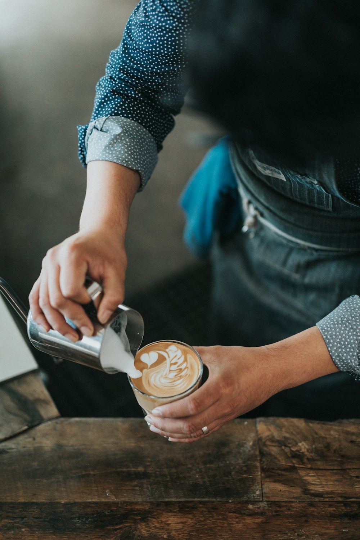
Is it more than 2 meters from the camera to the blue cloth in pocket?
No
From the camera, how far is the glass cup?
0.710 meters
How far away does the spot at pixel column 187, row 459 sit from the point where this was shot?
0.773 meters
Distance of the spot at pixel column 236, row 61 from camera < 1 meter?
Yes
